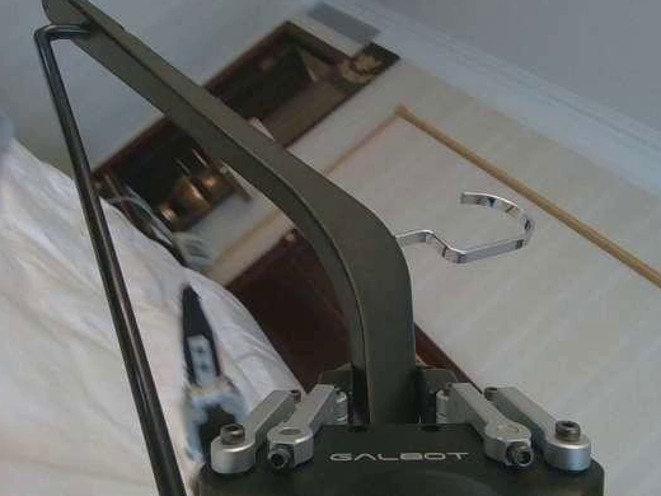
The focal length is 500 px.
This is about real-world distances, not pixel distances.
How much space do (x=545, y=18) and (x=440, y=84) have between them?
2.227 feet

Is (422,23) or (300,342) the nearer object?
(300,342)

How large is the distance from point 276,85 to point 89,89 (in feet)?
4.01

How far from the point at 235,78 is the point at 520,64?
1971 mm

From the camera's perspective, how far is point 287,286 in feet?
7.62

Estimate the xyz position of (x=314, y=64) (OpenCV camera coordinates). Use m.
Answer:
(-0.105, -1.279, 3.561)

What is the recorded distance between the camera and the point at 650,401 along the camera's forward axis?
1.58m

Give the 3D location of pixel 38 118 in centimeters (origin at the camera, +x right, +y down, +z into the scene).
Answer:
(-177.3, -78.3, 316.9)

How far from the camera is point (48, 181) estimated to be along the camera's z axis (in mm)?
1519

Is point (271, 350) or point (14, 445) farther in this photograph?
point (271, 350)

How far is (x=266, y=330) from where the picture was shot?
7.385 ft

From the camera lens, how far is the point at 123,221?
1.63m

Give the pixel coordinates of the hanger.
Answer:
(318,209)

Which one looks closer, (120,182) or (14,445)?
(14,445)

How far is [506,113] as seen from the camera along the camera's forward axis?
2463mm

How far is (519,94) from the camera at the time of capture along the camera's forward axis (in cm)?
248.3

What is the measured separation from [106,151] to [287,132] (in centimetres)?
137.0

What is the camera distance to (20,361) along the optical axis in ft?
2.27
